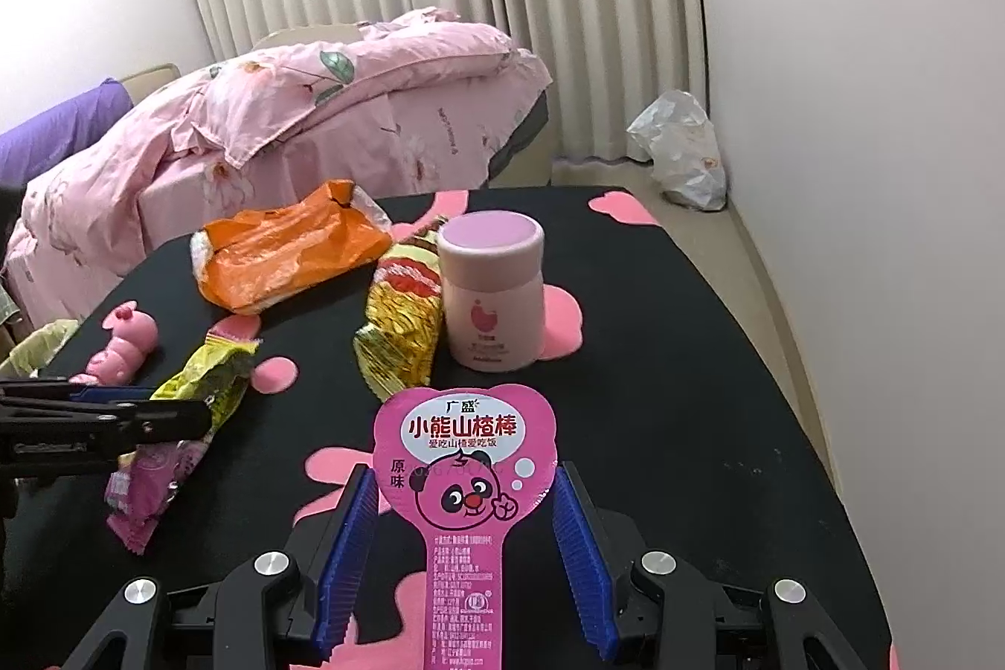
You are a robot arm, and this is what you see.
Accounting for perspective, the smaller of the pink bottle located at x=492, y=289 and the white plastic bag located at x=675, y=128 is the pink bottle.
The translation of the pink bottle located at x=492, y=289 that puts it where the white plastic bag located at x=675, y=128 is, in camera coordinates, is 749mm right, 805mm up and 1168mm forward.
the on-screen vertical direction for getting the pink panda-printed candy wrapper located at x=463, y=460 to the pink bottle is up
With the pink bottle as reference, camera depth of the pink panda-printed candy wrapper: closer.
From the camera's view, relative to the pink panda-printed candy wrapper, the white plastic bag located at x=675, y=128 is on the right.
